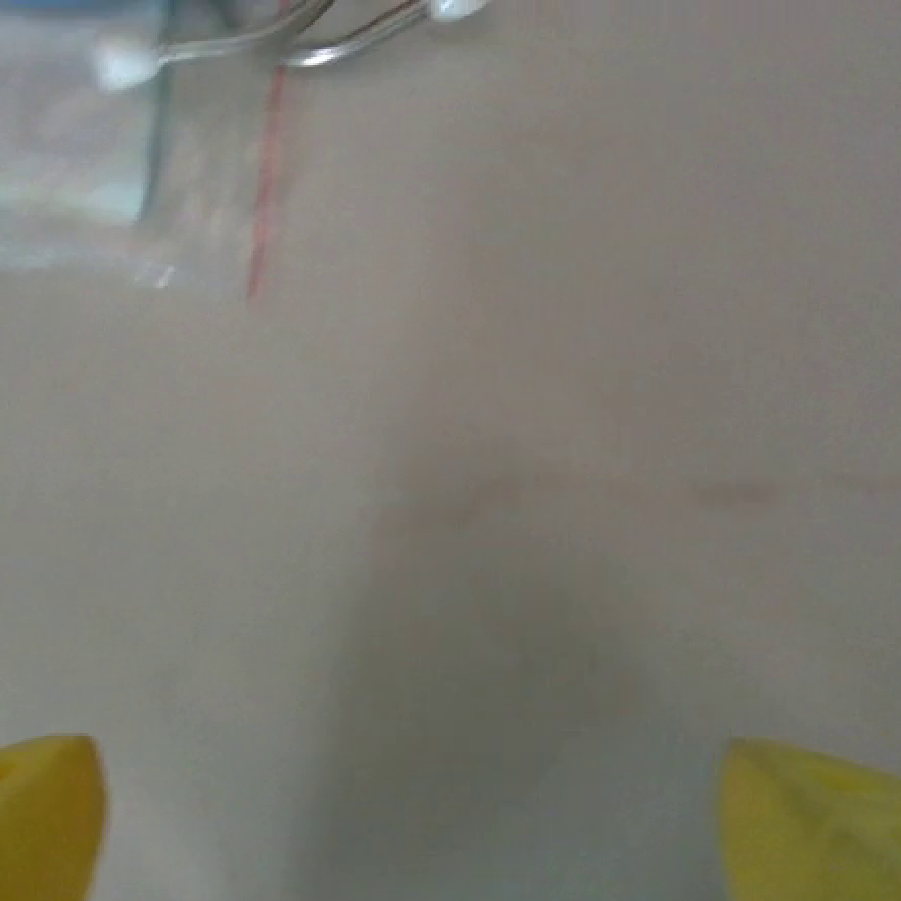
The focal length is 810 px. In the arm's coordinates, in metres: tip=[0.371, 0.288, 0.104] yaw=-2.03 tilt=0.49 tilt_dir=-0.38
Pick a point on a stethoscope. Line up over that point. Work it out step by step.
Stethoscope: pixel (129, 60)
Going straight down, the gripper lands at: (426, 650)
Error right in the picture ≈ -0.061 m
Error up in the picture ≈ 0.124 m
Picture right, in the arm's axes = (cos(yaw), sin(yaw)) = (cos(-2.03), sin(-2.03)) = (-0.443, -0.896)
Picture up, in the arm's axes = (-sin(yaw), cos(yaw)) = (0.896, -0.443)
Move = error right · picture right + error up · picture up = -0.061 · (-0.443, -0.896) + 0.124 · (0.896, -0.443) = (0.138, 0.000) m
New position = tip + move = (0.371, 0.288) + (0.138, 0.000) = (0.509, 0.288) m
Distance to move = √(0.138² + 0.000²) = 0.138 m
Lined up already (within 0.02 m)? 0.138 ≥ 0.02, so no
